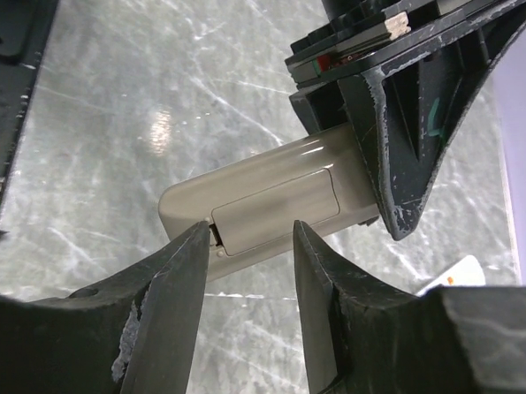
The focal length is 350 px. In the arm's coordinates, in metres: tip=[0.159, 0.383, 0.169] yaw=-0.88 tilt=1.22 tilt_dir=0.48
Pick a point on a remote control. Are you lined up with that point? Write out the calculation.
Remote control: at (273, 199)
Going straight down, the gripper lands at: (249, 230)
Error right in the picture ≈ 0.008 m
Error up in the picture ≈ 0.013 m
Picture right, in the arm's axes = (cos(yaw), sin(yaw)) = (cos(-0.88), sin(-0.88)) = (0.637, -0.771)
Picture up, in the arm's axes = (-sin(yaw), cos(yaw)) = (0.771, 0.637)
Move = error right × picture right + error up × picture up = 0.008 × (0.637, -0.771) + 0.013 × (0.771, 0.637) = (0.015, 0.002) m
Target = tip + move = (0.159, 0.383) + (0.015, 0.002) = (0.174, 0.385) m
Length of the move = √(0.015² + 0.002²) = 0.015 m
Lined up (within 0.02 m)? 0.015 < 0.02, so yes
